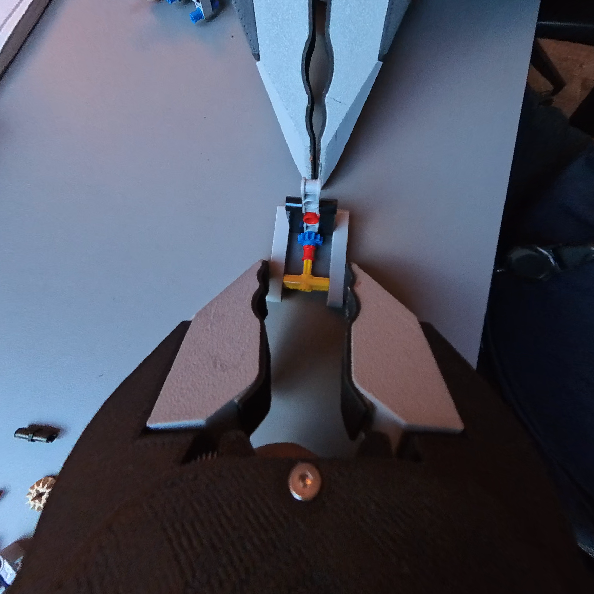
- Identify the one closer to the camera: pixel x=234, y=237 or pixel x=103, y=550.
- Pixel x=103, y=550 is closer to the camera.
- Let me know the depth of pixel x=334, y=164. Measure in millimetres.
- About 153 mm.
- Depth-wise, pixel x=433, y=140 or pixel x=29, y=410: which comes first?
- Pixel x=29, y=410 is closest.
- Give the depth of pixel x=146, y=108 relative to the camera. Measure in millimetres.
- It's 179 mm away.
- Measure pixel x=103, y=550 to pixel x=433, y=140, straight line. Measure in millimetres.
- roughly 224 mm
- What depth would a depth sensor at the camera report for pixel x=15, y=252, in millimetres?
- Close to 159 mm.
